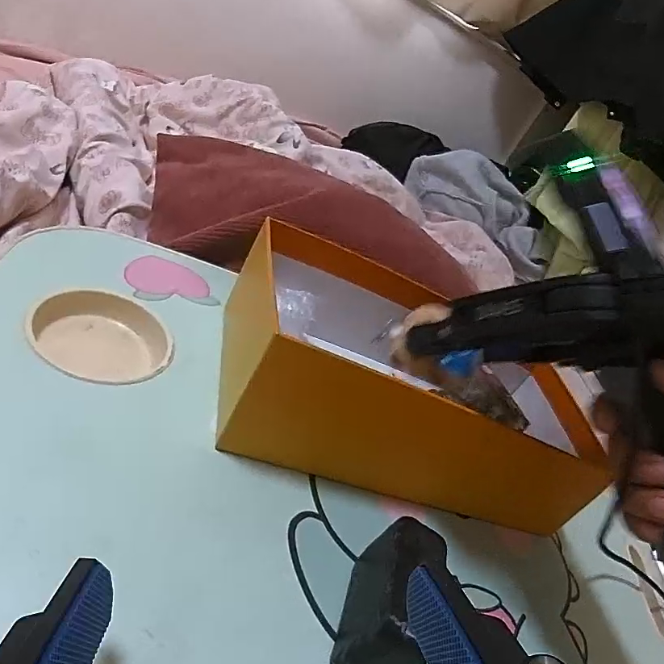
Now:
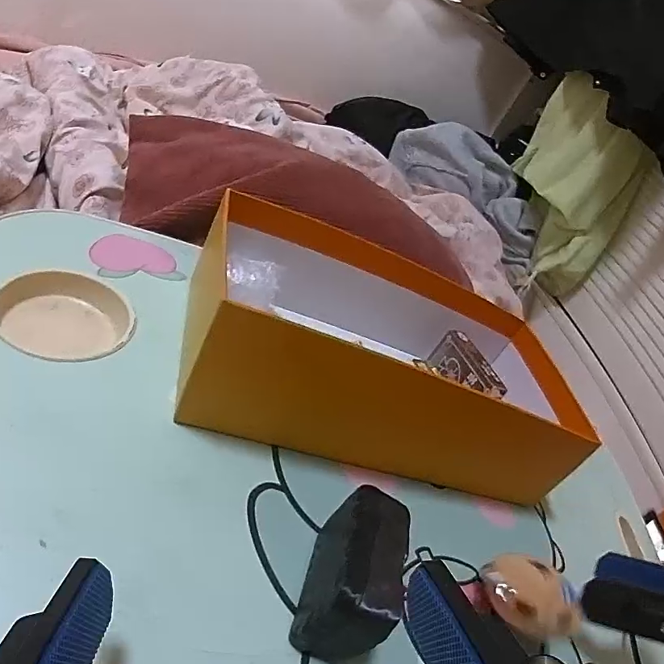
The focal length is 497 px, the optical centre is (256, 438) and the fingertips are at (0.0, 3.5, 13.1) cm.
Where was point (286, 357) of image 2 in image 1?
[323, 388]
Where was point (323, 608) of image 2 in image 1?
[367, 636]
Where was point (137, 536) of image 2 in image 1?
[169, 560]
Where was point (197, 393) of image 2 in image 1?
[239, 421]
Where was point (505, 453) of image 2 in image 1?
[527, 485]
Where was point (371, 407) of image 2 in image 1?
[408, 440]
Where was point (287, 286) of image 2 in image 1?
[322, 317]
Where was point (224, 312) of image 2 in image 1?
[275, 343]
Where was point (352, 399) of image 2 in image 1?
[391, 432]
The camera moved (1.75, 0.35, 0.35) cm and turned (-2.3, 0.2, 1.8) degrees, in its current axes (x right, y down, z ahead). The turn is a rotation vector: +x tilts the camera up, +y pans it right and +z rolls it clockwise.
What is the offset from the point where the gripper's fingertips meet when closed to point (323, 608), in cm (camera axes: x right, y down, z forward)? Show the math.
Match in image 1: (367, 636)
Lens distortion: too large to triangulate
Estimated depth ≈ 15.5 cm
Right of the camera ≈ 2.2 cm
Down from the camera ≈ 5.6 cm
Offset = (right, down, depth) - fingertips = (2.2, 5.6, 15.5) - (0.0, 3.5, 13.1) = (2.2, 2.1, 2.4) cm
Between the fingers? no
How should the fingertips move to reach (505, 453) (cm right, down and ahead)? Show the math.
Match in image 1: (527, 485)
Lens distortion: too large to triangulate
Estimated depth ≈ 24.3 cm
Right of the camera ≈ 13.4 cm
Down from the camera ≈ 0.8 cm
Offset = (right, down, depth) - fingertips = (13.4, 0.8, 24.3) - (0.0, 3.5, 13.1) = (13.4, -2.7, 11.2) cm
Between the fingers? no
